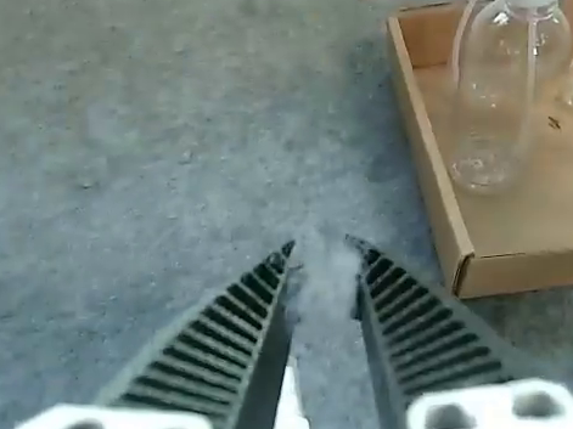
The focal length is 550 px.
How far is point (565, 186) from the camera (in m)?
0.28
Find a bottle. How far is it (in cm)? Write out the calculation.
Position in the image: (518, 40)
Edge pixels: (472, 24), (570, 49)
Size in the image = sqrt((570 - 472)^2 + (49 - 24)^2) = 101 px
Real size: about 4.0 cm
Depth = focal length * real size / size in the image = 550 * 4.0 / 101 = 21.8 cm
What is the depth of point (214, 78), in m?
0.33
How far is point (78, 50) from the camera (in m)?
0.35
